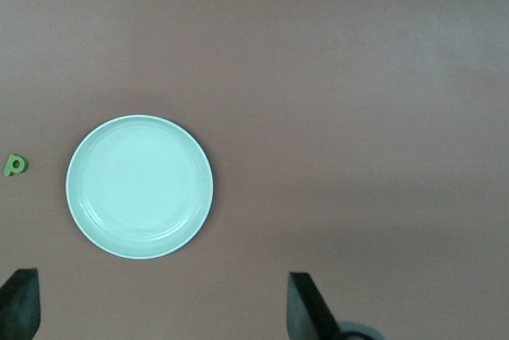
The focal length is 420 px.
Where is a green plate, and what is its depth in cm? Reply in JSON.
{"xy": [140, 185], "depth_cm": 59.5}
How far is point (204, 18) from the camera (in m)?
0.578
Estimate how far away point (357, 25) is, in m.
0.582
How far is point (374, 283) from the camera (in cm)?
61.5
